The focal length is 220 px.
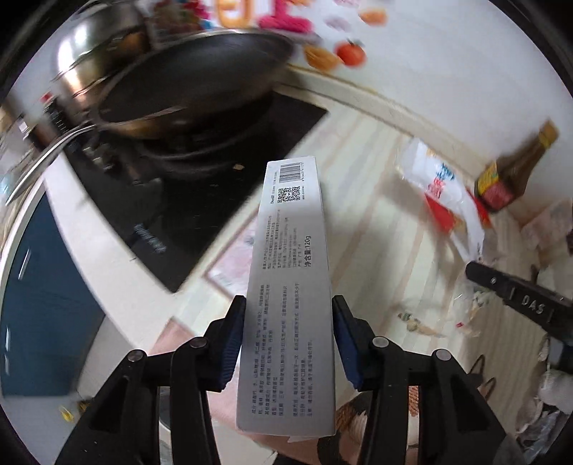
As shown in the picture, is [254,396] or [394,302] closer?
[254,396]

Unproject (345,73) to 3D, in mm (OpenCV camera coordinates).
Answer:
(115, -346, 336)

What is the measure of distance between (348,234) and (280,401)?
8.88 inches

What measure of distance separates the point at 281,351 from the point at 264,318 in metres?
0.02

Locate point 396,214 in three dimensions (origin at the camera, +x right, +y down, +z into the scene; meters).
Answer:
(0.154, -0.040, 0.284)

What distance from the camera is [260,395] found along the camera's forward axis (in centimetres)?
8.4

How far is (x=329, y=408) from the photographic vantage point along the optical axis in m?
0.08

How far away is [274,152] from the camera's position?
322 millimetres

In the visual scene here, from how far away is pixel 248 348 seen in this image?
102mm

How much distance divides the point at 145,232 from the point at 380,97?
1.601ft

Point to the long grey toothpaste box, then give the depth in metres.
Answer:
[292,286], 0.121 metres

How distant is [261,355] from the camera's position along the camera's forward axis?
0.323ft

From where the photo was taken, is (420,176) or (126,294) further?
(126,294)

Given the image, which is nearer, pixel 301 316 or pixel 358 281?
pixel 301 316

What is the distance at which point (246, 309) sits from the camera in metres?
0.12

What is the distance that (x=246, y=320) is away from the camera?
4.45 inches

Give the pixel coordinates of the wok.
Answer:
(186,92)

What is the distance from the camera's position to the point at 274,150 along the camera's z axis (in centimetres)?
32.4

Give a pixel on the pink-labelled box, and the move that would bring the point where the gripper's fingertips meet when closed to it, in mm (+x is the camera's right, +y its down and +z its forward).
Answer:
[233,264], offset (-65, -9, 122)

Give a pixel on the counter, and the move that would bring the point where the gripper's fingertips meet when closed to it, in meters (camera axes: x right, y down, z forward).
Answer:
[372, 200], offset (0.122, -0.096, 0.163)

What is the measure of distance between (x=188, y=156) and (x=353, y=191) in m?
0.26
